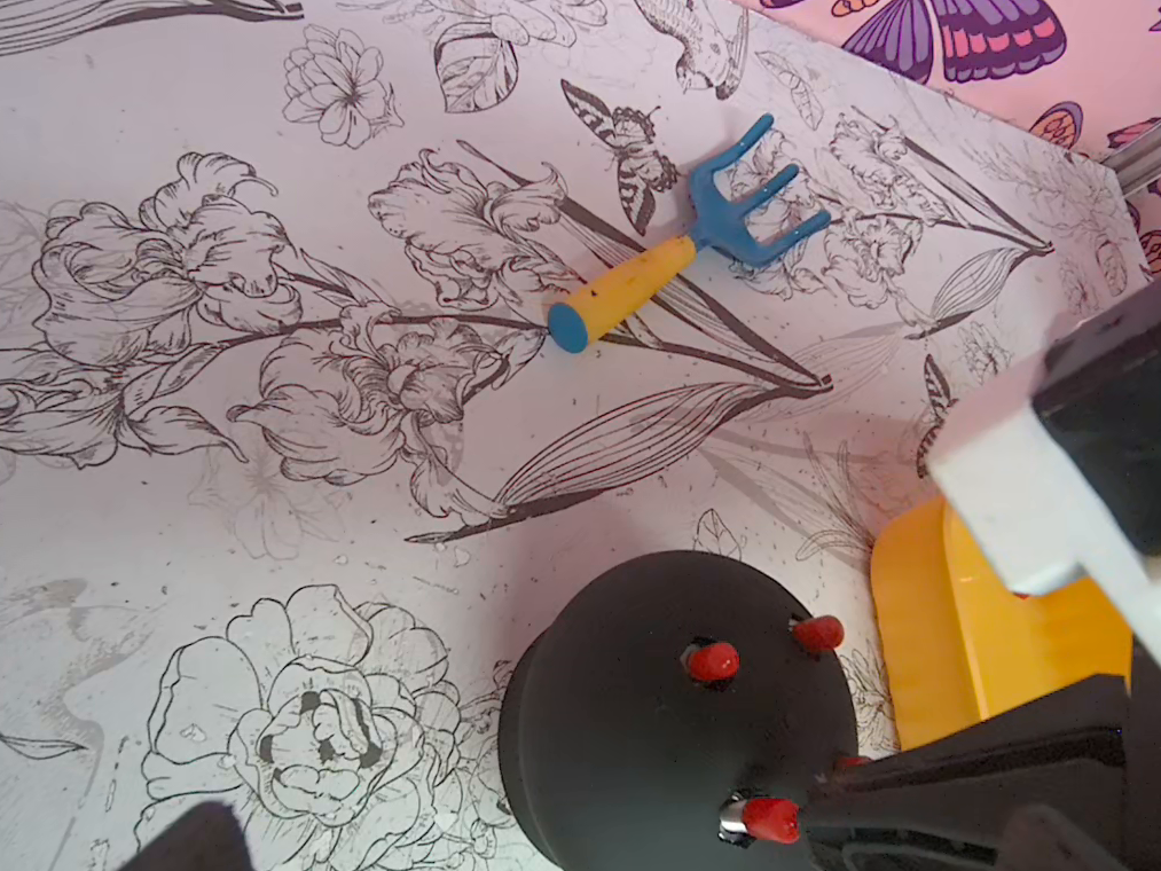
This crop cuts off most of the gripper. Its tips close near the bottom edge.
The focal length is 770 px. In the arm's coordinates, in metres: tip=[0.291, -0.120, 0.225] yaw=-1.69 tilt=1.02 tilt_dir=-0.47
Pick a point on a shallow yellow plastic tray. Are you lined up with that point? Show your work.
Shallow yellow plastic tray: pixel (957, 630)
Going straight down, the gripper lands at: (321, 833)
Gap right in the image ~ 0.258 m
Gap up in the image ~ 0.076 m
Image right, in the arm's axes = (cos(yaw), sin(yaw)) = (cos(-1.69), sin(-1.69)) = (-0.119, -0.993)
Image up, in the arm's axes = (-sin(yaw), cos(yaw)) = (0.993, -0.119)
Move = gap right * image right + gap up * image up = 0.258 * (-0.119, -0.993) + 0.076 * (0.993, -0.119) = (0.045, -0.265) m
Goal = tip + move = (0.291, -0.120) + (0.045, -0.265) = (0.336, -0.385) m
Distance to move = sqrt(0.045**2 + (-0.265)**2) = 0.269 m
Lined up (within 0.02 m)? 0.269 >= 0.02, so no
